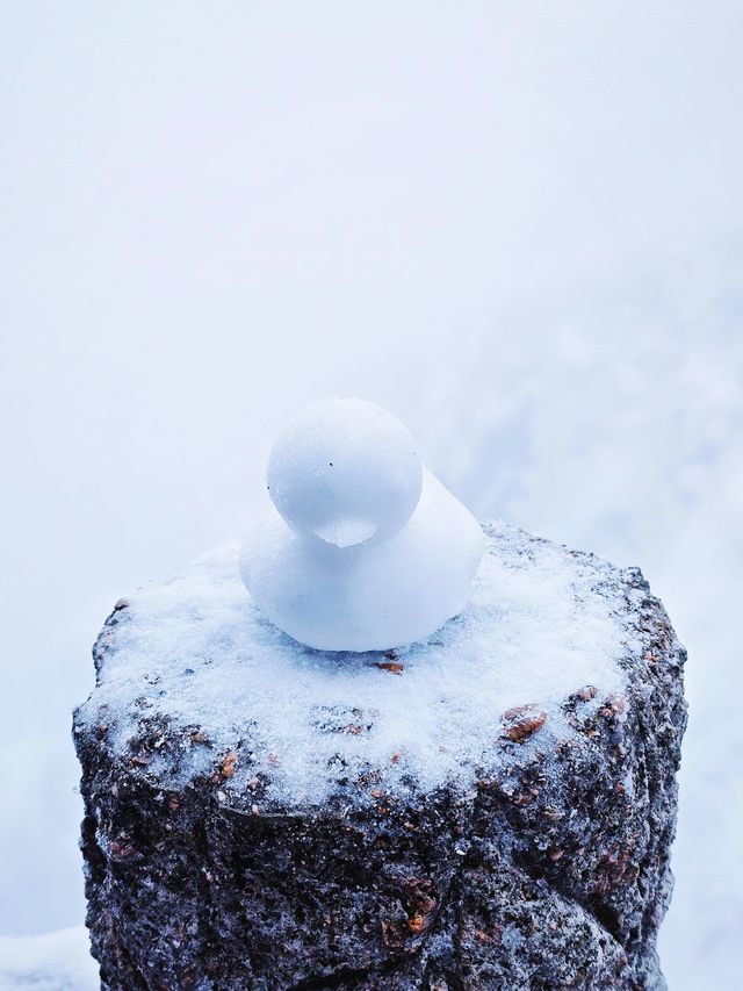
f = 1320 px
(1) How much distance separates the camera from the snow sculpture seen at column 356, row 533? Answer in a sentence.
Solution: Measured from the camera, the snow sculpture seen at column 356, row 533 is 38.5 cm away.
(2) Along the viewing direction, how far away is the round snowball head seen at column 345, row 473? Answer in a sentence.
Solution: The camera is separated from the round snowball head seen at column 345, row 473 by 38.0 cm.
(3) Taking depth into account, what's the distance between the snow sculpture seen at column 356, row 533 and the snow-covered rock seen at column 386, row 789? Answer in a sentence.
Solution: Measured in 3D, the distance from the snow sculpture seen at column 356, row 533 to the snow-covered rock seen at column 386, row 789 is 7.4 cm.
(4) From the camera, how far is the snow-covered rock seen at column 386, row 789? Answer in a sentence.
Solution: In this image, the depth of the snow-covered rock seen at column 386, row 789 is roughly 36.0 cm.
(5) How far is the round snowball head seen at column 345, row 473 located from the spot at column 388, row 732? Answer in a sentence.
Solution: From the round snowball head seen at column 345, row 473 to the spot at column 388, row 732 it is 7.5 cm.
